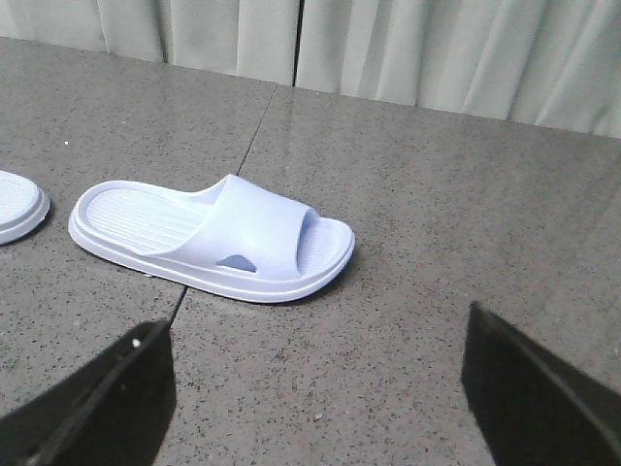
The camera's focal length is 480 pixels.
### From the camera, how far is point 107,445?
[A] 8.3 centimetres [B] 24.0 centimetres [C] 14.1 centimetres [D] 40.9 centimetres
[A]

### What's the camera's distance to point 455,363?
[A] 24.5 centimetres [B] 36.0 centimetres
[B]

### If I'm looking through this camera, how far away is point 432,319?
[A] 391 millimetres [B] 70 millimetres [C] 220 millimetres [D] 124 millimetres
[A]

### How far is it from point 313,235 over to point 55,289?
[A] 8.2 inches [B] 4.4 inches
[A]

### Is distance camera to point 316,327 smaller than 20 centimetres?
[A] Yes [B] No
[B]

